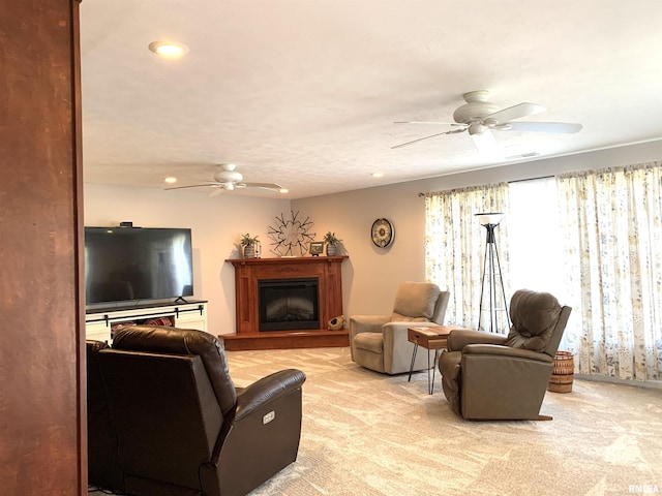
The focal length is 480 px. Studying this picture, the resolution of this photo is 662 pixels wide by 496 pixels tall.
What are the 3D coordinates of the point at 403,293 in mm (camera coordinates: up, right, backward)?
(-576, 912, -6004)

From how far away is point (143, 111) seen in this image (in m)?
3.31

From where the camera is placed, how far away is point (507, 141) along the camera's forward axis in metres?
4.47

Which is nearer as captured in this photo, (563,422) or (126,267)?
(563,422)

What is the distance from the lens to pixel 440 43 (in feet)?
7.79

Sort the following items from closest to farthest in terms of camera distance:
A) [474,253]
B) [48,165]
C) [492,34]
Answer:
[48,165]
[492,34]
[474,253]

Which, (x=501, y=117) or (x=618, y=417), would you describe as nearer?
(x=501, y=117)

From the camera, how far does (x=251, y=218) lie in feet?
25.6

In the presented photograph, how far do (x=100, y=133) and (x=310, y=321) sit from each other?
4.51 m

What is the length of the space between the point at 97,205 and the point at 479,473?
5.42 metres

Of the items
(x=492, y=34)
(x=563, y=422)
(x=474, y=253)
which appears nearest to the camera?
(x=492, y=34)

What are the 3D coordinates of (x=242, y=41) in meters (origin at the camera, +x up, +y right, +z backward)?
(0.99, -0.42, -2.30)

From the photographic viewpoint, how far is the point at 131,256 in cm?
618

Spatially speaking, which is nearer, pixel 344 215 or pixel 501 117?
pixel 501 117

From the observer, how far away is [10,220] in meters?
1.31

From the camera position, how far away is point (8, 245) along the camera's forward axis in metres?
1.30

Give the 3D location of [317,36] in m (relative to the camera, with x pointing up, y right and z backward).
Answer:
(1.00, -0.07, -2.26)

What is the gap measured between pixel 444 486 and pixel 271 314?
5.10 meters

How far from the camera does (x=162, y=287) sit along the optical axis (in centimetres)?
645

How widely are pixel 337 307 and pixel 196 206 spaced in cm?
265

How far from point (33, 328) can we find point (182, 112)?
2336 mm

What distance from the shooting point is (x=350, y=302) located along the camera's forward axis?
748 cm

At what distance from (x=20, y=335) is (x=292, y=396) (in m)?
1.93
